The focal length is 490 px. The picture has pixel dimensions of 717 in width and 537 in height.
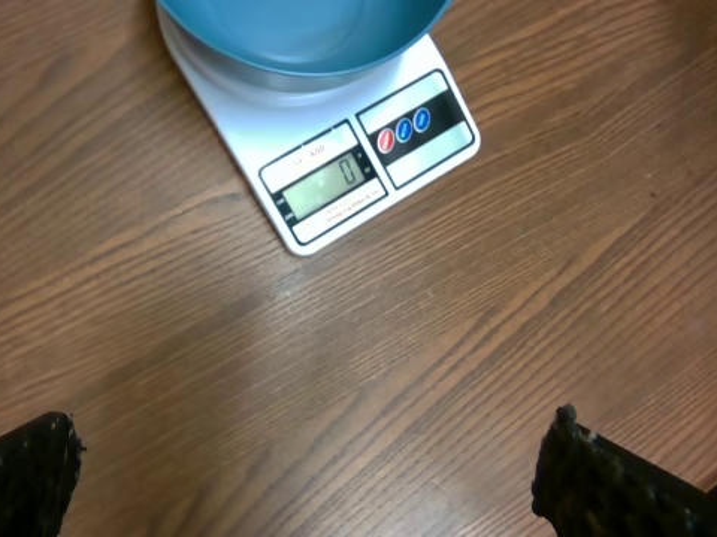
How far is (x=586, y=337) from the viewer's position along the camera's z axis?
1.204ft

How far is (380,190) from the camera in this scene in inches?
12.54

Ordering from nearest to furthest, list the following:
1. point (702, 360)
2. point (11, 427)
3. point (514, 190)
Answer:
point (11, 427)
point (514, 190)
point (702, 360)

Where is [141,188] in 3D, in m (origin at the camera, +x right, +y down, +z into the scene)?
(-0.138, -0.051, 0.297)

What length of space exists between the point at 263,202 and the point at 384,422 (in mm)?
166

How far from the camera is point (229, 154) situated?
1.022 ft

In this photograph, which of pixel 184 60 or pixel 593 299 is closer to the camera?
pixel 184 60

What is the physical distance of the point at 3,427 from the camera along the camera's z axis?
10.68 inches

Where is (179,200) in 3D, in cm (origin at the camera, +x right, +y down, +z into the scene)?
(-11.5, -4.4, 30.3)

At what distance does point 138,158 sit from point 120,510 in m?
0.221

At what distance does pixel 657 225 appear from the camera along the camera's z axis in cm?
38.6

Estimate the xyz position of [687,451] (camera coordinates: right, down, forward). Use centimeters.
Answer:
(24.5, 13.7, 38.2)

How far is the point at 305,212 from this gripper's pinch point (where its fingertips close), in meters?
0.222

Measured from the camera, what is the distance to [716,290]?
396 mm

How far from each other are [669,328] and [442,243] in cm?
19.0

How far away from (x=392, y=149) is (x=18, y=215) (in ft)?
0.779

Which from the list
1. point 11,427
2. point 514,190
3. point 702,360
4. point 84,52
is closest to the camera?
point 11,427

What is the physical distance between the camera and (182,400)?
297 mm

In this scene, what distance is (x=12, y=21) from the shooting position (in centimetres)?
28.3

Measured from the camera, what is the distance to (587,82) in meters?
0.378

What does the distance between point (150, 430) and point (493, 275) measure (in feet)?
0.826

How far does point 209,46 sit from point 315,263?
151 mm

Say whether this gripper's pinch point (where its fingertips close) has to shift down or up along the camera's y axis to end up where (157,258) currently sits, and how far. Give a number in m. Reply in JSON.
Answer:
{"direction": "up", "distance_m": 0.040}

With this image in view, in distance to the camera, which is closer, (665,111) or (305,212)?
(305,212)

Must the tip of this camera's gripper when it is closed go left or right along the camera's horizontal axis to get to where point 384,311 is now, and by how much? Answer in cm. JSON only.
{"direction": "right", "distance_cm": 2.6}

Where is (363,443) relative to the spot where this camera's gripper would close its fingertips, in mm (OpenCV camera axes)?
(12, 83, 229)

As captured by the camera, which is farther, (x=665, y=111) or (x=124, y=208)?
(x=665, y=111)
